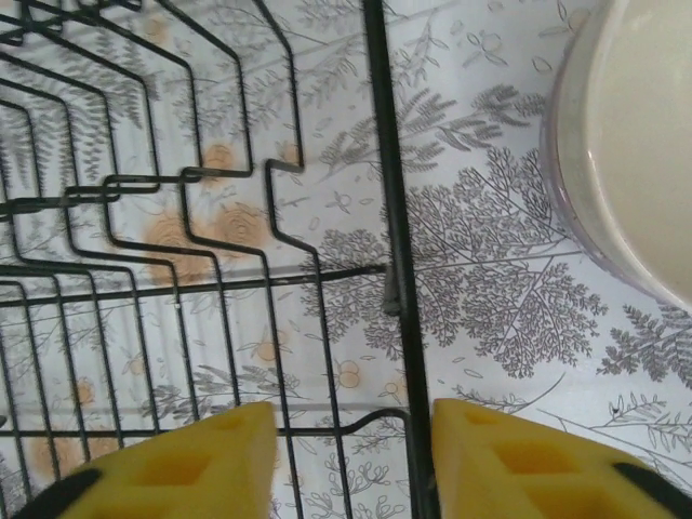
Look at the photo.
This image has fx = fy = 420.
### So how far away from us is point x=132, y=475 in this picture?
approx. 6.2cm

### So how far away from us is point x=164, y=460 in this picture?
approx. 7.0cm

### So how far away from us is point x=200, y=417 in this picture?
approx. 25.0cm

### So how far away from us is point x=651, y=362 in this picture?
approx. 18.7cm

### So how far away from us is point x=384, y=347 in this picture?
approx. 21.7cm

